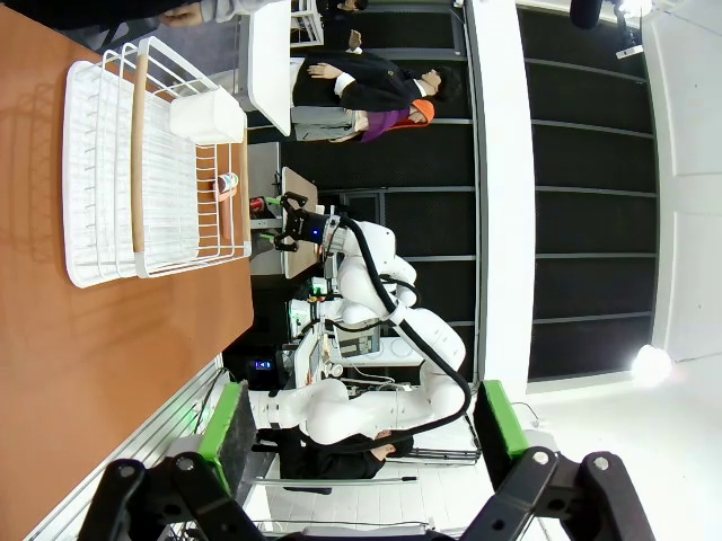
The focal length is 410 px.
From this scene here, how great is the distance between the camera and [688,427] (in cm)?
257.5

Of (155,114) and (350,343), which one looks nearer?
(155,114)

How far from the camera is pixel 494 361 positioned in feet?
11.762

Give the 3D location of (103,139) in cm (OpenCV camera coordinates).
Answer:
(-35.6, -19.0, 46.6)

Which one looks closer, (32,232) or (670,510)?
(32,232)

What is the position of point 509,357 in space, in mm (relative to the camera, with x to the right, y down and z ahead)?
(1376, 753, 3572)

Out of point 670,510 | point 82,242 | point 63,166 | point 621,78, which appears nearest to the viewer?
point 63,166

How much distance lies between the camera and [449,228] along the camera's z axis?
362.6 cm

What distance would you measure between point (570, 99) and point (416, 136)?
1.571 meters

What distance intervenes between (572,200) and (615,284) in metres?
0.992

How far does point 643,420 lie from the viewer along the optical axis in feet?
9.350

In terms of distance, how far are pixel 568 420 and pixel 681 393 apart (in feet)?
4.360

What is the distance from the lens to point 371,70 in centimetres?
204.4

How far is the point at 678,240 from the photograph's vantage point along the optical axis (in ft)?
10.129

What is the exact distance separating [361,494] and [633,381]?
2912 mm

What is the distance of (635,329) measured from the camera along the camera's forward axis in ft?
11.954

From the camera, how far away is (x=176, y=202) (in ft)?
2.513

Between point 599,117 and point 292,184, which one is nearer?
point 292,184

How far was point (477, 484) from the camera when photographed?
2.669m

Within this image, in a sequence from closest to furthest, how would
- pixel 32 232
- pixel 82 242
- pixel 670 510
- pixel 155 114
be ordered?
pixel 32 232
pixel 82 242
pixel 155 114
pixel 670 510

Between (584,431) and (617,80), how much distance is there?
3.366 metres

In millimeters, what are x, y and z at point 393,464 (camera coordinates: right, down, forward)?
(254, 1475, 2966)

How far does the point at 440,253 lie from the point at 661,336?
8.419ft
